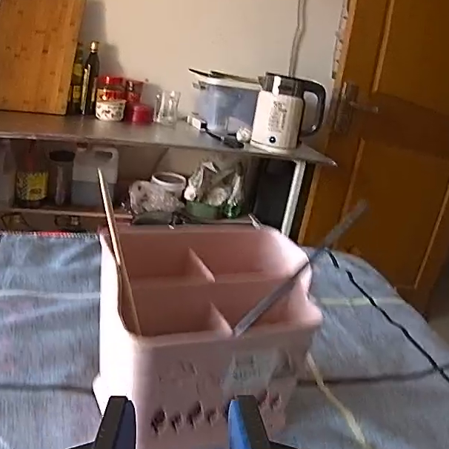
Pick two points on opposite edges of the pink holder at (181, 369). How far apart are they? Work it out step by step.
Physical size ≈ 17.2 cm
Edge pixels: (207, 226), (207, 447)
Apparent size = 447 - 226 = 221 px
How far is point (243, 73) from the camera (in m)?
1.592
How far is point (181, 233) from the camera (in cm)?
34.8
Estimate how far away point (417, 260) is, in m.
1.792
